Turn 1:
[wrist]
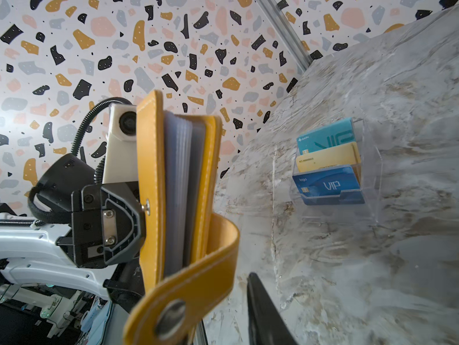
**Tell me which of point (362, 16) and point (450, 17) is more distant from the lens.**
point (362, 16)

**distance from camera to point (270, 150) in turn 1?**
about 21.1 inches

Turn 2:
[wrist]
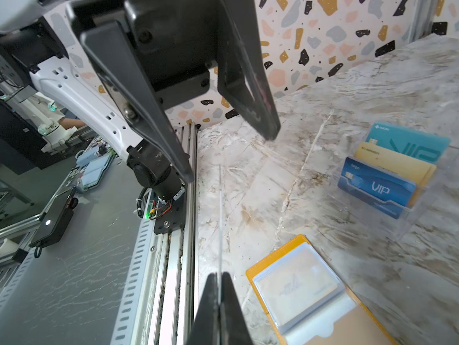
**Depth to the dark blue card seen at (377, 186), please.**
about 11.4 inches

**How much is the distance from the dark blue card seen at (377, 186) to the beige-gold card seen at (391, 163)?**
about 1.4 inches

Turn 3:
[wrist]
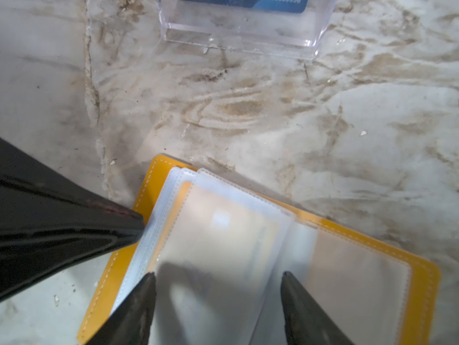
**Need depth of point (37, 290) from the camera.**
about 4.3 inches

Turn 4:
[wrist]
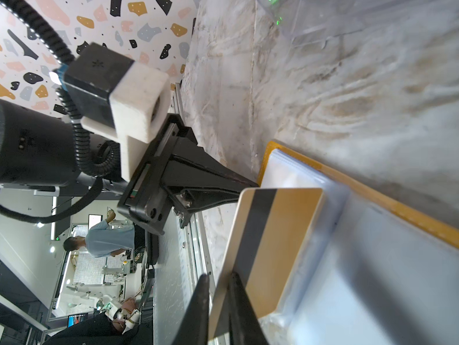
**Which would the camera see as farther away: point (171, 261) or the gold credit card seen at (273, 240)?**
point (171, 261)

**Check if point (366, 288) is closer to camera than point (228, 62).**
yes

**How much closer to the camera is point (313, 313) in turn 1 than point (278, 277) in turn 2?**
1.5 inches

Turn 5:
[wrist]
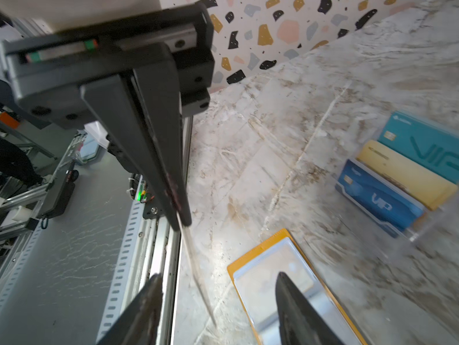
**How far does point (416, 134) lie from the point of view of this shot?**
about 9.1 inches

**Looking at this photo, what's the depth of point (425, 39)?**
about 15.1 inches

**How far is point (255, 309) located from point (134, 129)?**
about 9.8 inches

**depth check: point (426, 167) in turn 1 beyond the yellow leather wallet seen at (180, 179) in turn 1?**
yes

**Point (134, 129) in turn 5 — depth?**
about 3.6 inches

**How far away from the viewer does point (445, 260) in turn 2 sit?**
about 9.6 inches

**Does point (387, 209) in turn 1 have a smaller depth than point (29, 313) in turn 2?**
yes

